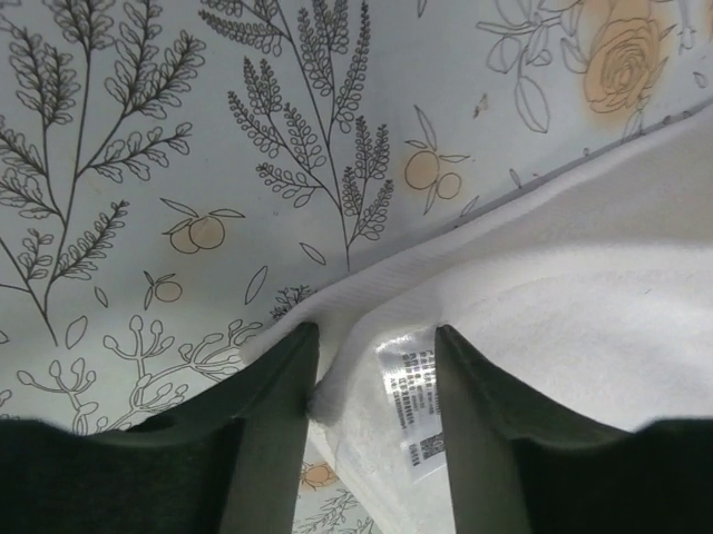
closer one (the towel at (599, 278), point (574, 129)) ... Point (574, 129).
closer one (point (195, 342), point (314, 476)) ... Point (195, 342).
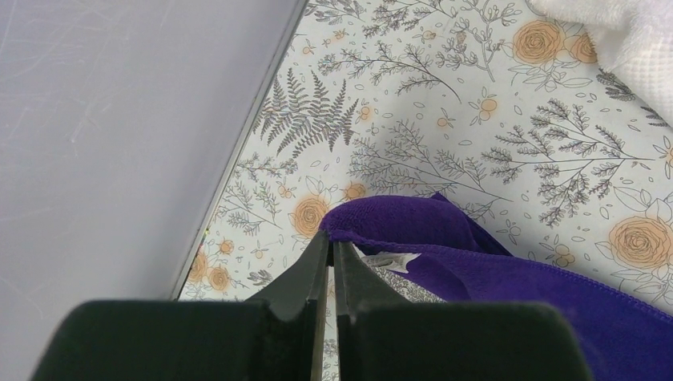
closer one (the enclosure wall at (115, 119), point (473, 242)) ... Point (473, 242).
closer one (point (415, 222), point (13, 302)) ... Point (415, 222).
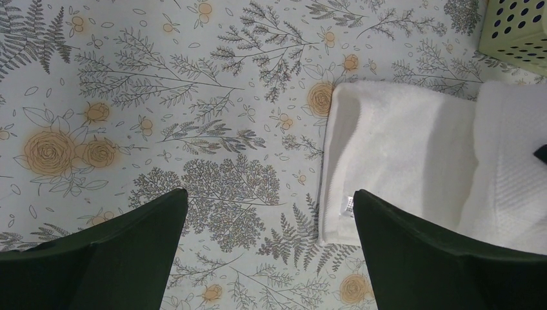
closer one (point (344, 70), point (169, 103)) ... Point (169, 103).
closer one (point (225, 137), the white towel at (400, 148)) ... Point (225, 137).
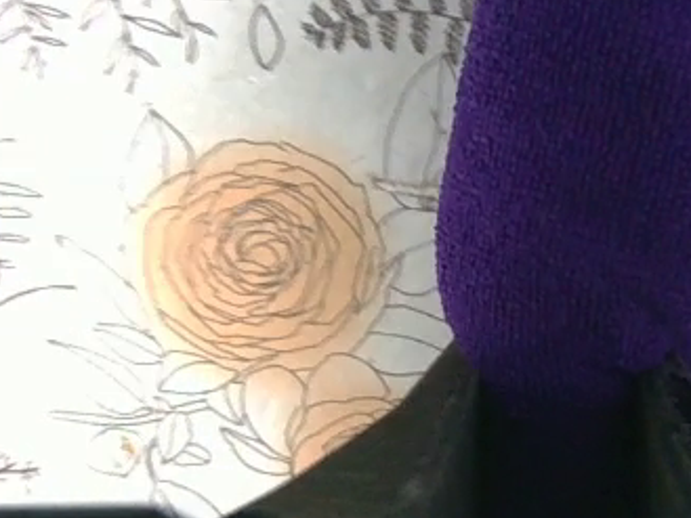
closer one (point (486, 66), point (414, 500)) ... Point (414, 500).
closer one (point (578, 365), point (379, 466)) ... Point (379, 466).
